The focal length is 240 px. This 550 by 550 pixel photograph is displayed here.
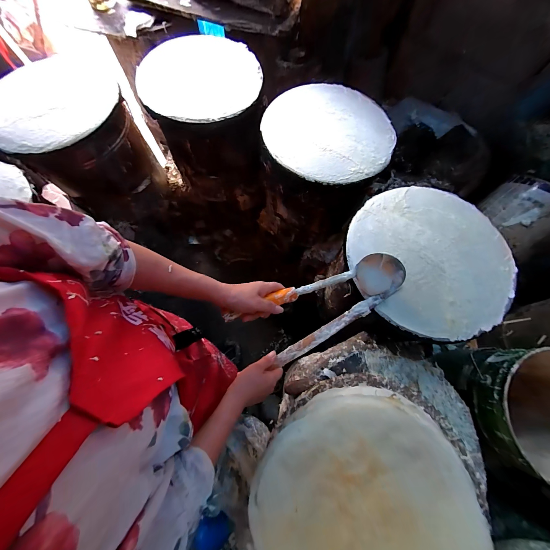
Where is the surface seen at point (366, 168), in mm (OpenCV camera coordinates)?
(245, -285, 641)

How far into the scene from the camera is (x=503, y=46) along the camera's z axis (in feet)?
2.642

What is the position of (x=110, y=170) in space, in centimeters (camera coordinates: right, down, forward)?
(-54.5, -34.6, 79.2)

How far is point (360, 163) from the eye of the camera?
2.115 ft

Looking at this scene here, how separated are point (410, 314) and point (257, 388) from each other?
13.83 inches

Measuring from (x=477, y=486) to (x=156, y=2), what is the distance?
65.99 inches

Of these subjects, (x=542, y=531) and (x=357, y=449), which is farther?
(x=542, y=531)

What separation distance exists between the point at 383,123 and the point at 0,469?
92.1 centimetres

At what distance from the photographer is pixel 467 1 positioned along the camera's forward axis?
0.792 m

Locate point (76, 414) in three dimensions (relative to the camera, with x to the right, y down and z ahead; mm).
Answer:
(-153, 108, 184)

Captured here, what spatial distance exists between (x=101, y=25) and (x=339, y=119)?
3.068 feet

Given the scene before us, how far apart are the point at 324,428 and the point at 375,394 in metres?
0.115

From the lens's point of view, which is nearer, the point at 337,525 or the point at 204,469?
the point at 204,469

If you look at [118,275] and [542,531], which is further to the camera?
[542,531]

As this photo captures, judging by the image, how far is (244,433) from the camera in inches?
22.07

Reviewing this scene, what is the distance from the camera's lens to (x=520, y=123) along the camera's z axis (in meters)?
0.718

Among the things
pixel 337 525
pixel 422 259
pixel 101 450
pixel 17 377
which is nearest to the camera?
pixel 17 377

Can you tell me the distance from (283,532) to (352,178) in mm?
751

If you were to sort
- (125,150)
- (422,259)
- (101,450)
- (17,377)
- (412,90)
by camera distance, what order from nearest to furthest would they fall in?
(17,377) < (101,450) < (422,259) < (125,150) < (412,90)

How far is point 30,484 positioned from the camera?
0.146 meters

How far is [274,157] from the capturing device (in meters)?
0.649

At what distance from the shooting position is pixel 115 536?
194 mm

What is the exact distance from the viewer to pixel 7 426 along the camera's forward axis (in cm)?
14.7
